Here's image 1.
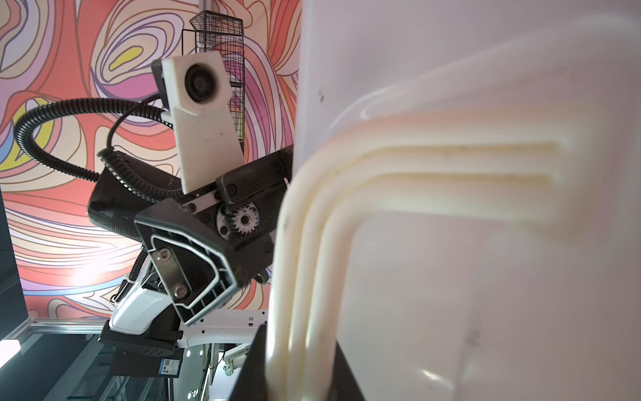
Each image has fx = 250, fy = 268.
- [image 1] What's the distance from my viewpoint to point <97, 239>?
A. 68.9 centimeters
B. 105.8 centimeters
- A.
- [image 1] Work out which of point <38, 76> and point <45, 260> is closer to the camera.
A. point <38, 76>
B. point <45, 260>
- A.
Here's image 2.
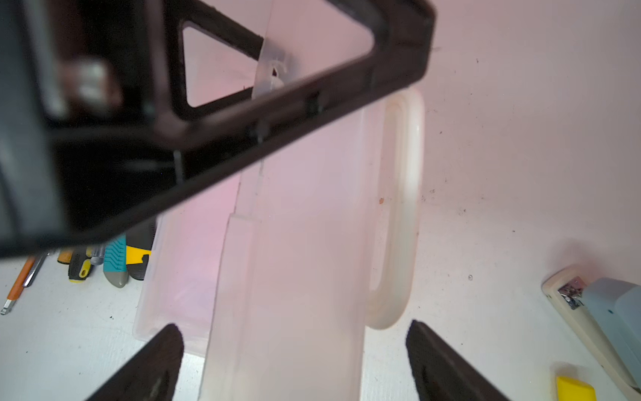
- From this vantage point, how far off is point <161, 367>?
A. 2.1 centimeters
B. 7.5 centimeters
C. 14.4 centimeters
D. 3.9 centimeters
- B.
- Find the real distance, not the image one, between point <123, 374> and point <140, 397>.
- 0.7 centimeters.
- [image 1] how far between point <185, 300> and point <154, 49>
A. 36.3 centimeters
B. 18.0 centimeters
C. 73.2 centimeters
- C.
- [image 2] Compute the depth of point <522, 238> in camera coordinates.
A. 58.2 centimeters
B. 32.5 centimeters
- B.
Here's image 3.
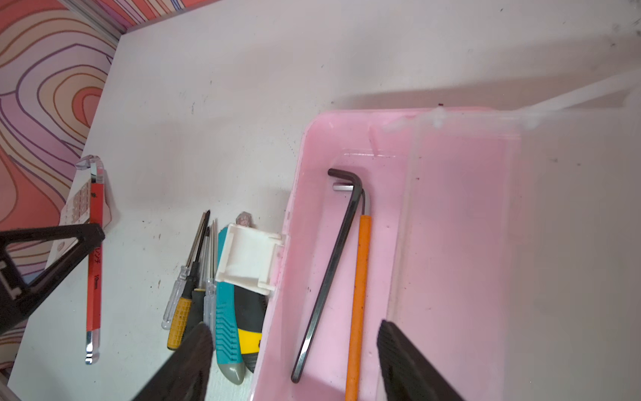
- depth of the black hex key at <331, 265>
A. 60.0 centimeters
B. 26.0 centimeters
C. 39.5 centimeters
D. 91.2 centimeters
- B.
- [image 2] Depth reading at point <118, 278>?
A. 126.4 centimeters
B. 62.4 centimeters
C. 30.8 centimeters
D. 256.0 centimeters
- C.
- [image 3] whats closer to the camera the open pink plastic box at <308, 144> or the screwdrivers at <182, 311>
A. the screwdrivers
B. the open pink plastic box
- B.
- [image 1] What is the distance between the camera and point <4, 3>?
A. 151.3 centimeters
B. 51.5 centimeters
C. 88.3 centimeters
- B.
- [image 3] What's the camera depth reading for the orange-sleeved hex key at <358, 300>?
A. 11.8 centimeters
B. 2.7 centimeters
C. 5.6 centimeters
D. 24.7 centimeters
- D.
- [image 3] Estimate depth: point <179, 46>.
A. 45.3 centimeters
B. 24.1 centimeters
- A.
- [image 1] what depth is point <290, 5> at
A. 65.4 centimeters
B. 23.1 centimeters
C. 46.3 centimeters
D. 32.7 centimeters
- A.
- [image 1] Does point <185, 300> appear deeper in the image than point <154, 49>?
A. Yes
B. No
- B.
